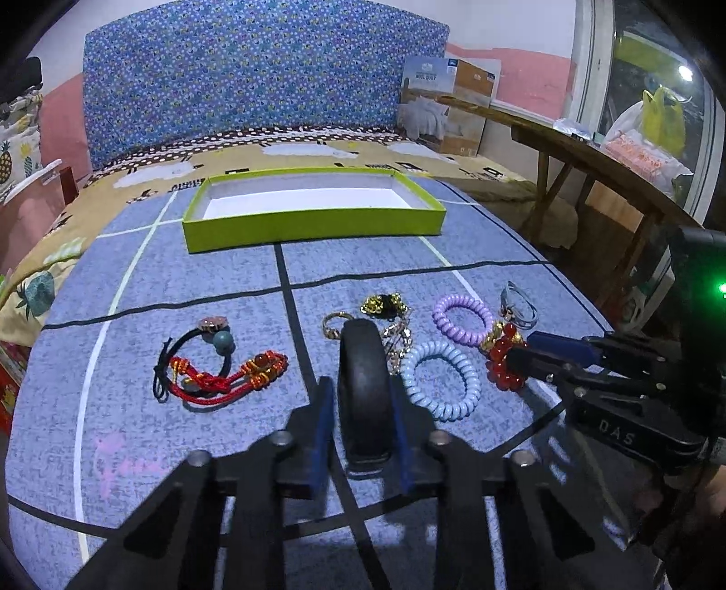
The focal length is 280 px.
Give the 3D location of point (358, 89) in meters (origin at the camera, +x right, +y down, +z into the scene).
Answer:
(-0.003, -1.177, 1.130)

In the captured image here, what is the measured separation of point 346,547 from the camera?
0.088 metres

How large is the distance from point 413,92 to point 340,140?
536 mm

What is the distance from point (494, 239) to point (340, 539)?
0.360 meters

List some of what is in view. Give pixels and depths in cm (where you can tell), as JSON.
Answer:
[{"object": "cloth-covered bed", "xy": [181, 291], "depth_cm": 19.5}, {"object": "wooden bench", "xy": [580, 154]}, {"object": "red-black cord bracelet", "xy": [213, 368]}, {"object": "upright black band", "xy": [363, 386]}, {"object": "blue headboard", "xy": [254, 77]}, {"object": "lime green tray", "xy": [313, 223], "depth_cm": 25.4}]

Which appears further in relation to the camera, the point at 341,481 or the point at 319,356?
the point at 319,356

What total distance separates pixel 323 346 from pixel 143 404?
4.76 inches

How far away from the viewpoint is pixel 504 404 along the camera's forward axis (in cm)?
15.5

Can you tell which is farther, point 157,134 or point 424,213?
point 157,134

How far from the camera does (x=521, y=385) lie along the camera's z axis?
0.163 meters

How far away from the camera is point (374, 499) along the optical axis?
10.8cm

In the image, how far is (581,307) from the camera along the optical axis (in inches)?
9.91

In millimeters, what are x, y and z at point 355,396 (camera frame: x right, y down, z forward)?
(-1, 33, 105)

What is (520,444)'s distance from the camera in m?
0.132

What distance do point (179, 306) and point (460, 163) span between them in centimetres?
124.2

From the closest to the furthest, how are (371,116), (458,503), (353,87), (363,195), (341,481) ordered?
(458,503)
(341,481)
(363,195)
(353,87)
(371,116)

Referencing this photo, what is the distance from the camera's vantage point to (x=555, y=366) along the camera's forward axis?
0.131 m

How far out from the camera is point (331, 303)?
0.203 metres
